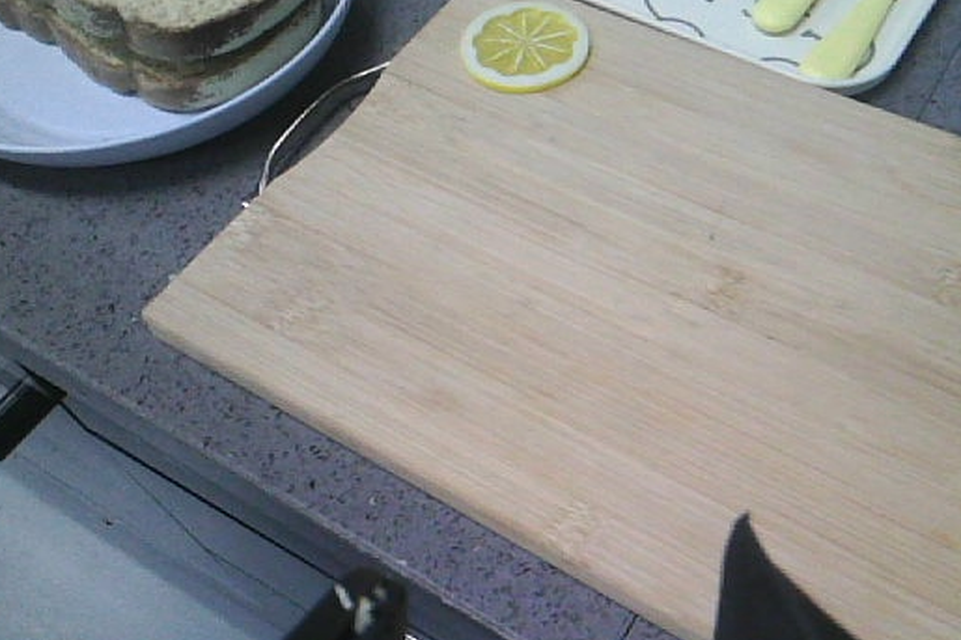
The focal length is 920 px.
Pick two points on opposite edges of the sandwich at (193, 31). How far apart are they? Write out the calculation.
True size: about 14.7 cm
Opposite edges: (21, 31), (316, 31)
Size in the image = 316 - 21 = 295 px
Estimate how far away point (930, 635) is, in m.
0.277
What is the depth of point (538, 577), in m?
0.307
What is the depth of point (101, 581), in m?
1.210
